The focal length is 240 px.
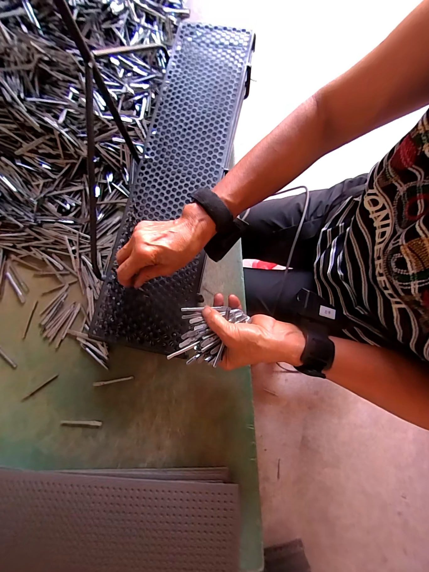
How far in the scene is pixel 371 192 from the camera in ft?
0.88

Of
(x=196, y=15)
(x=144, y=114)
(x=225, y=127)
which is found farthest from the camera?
(x=196, y=15)

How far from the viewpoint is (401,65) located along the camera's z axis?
20.5cm

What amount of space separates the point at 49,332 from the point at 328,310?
45.0 cm

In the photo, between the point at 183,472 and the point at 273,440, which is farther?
the point at 273,440

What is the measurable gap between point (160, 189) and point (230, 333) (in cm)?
26.4

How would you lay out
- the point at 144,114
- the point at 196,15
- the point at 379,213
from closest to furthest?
the point at 379,213
the point at 144,114
the point at 196,15

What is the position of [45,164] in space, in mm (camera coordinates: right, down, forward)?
(-307, -220, 438)

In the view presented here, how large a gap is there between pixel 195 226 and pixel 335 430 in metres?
0.98

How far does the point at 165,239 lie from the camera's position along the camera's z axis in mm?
287

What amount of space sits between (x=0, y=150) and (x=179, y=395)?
0.53 meters

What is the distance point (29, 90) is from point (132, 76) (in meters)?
0.18

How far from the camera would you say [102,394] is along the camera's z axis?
0.40 meters

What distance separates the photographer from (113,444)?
38.8cm

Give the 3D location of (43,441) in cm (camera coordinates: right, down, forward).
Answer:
(-27.8, 25.2, 39.1)

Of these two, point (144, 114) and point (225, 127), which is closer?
point (225, 127)

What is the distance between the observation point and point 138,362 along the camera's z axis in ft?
1.34

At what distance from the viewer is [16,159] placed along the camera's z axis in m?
0.43

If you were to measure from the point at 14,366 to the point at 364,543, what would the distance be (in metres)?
1.23

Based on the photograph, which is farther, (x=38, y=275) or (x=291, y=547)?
(x=291, y=547)

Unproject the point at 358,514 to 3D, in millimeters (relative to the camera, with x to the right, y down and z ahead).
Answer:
(505, 803, 850)

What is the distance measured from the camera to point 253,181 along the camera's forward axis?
0.30 meters

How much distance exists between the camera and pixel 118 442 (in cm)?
38.9
